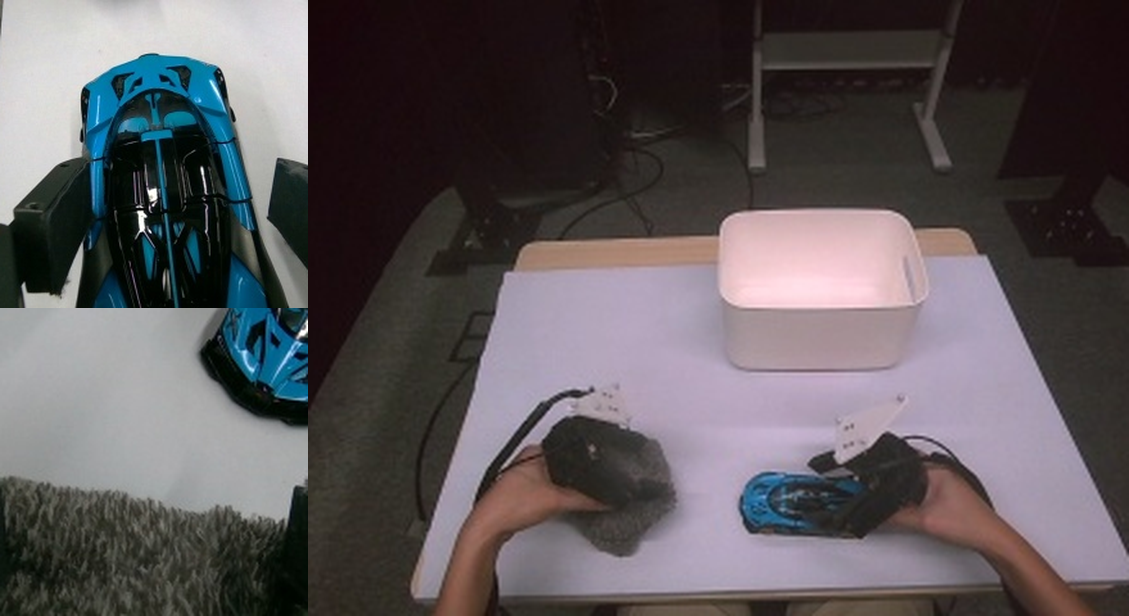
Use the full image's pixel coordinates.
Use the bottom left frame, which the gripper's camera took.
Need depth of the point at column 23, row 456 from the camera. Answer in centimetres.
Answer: 16.1 centimetres
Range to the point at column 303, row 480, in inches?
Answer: 7.6 inches
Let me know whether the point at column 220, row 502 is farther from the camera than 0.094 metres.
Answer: yep
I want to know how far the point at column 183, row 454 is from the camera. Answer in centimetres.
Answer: 18.2 centimetres
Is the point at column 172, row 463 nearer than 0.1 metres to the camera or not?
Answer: nope
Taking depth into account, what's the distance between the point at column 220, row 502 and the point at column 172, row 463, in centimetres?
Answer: 2.7 centimetres
